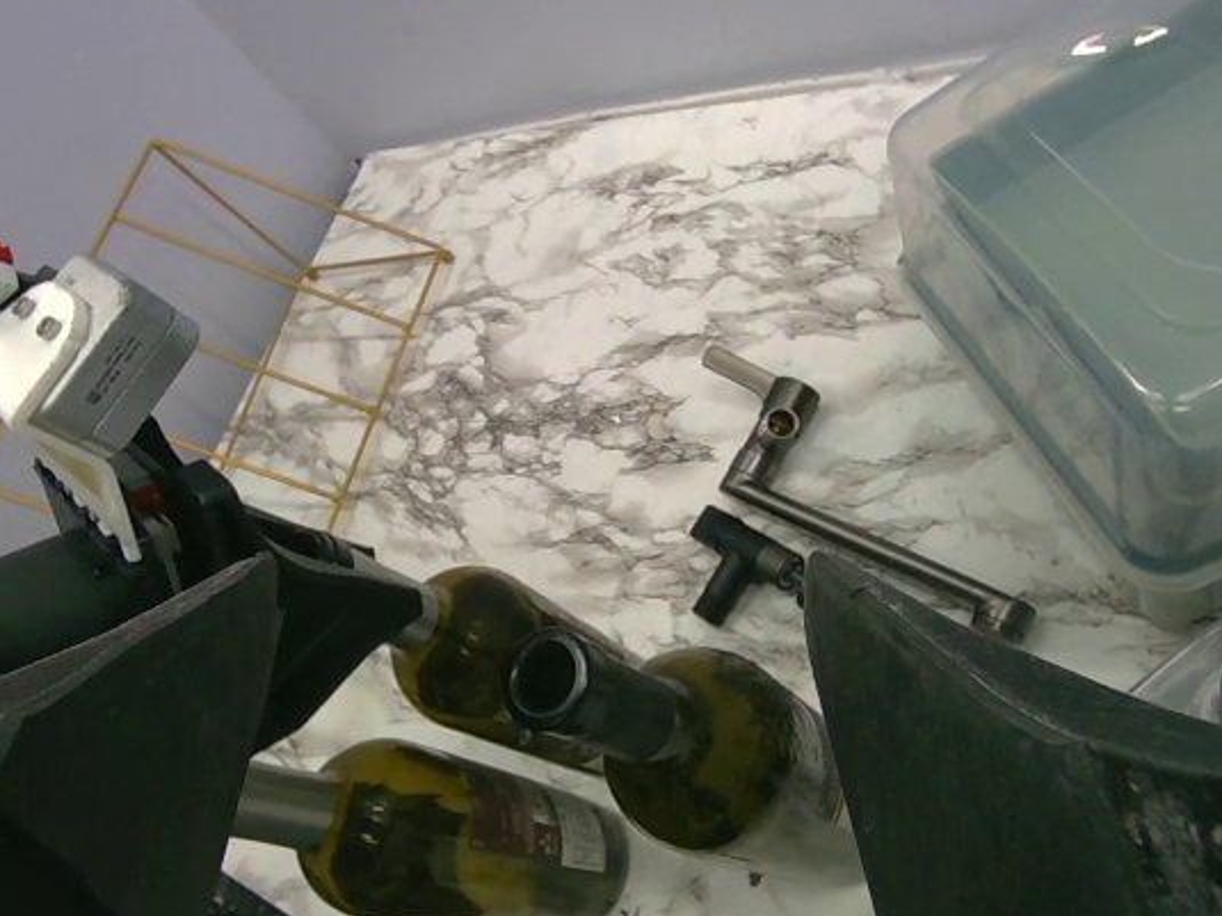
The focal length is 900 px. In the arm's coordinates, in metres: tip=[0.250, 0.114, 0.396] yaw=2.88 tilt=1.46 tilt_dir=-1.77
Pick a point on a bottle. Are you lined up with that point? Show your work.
Bottle: at (407, 832)
Spot straight below the gripper: (949, 867)
Offset right in the image ≈ -0.183 m
Offset up in the image ≈ 0.005 m
Image right, in the arm's axes = (cos(yaw), sin(yaw)) = (cos(2.88), sin(2.88)) = (-0.966, 0.259)
Image up, in the arm's axes = (-sin(yaw), cos(yaw)) = (-0.259, -0.966)
Move = offset right * image right + offset up * image up = -0.183 * (-0.966, 0.259) + 0.005 * (-0.259, -0.966) = (0.175, -0.052) m
New position = tip + move = (0.250, 0.114) + (0.175, -0.052) = (0.425, 0.062) m
Length of the move = sqrt(0.175^2 + (-0.052)^2) = 0.183 m
Lined up (within 0.02 m)? 0.183 >= 0.02, so no
